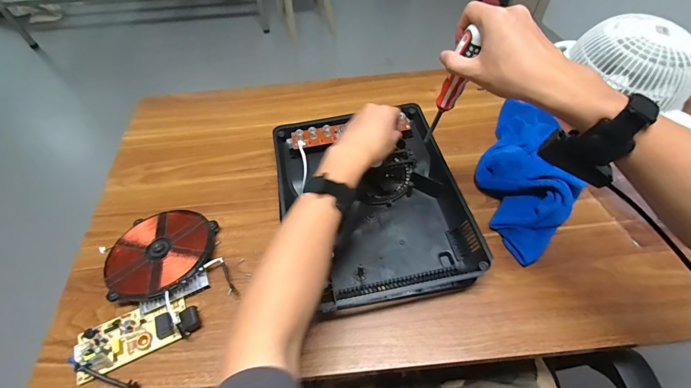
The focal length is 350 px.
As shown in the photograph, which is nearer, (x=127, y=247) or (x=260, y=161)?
(x=127, y=247)

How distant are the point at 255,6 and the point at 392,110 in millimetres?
2125

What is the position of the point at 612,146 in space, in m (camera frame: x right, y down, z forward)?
(0.233, -0.041, 0.303)

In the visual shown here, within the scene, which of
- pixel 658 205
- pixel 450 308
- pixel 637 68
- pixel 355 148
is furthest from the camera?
pixel 637 68

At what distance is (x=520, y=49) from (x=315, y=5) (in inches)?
90.29

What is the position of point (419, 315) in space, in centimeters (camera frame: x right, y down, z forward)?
(10.2, 16.7, 47.7)

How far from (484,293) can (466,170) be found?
0.220 meters

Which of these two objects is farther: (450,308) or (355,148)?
(450,308)

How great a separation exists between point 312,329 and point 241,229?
0.203 metres

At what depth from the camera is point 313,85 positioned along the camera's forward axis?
777mm

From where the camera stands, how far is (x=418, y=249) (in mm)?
521

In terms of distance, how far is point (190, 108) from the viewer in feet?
2.510

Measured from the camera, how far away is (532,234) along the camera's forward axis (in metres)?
0.515

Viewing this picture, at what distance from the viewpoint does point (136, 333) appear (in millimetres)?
478

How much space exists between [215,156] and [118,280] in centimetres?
27.7

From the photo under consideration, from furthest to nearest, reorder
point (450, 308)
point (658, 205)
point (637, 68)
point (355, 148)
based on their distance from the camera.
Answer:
1. point (637, 68)
2. point (450, 308)
3. point (355, 148)
4. point (658, 205)

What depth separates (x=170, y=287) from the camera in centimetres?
48.8

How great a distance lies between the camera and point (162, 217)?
1.901 feet

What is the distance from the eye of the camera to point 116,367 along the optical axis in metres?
0.456

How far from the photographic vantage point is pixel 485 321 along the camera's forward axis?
47.4cm

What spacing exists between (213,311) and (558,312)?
0.486 metres

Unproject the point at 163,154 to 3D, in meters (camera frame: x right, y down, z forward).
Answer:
(-0.356, -0.077, 0.682)

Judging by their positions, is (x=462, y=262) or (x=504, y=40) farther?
(x=462, y=262)
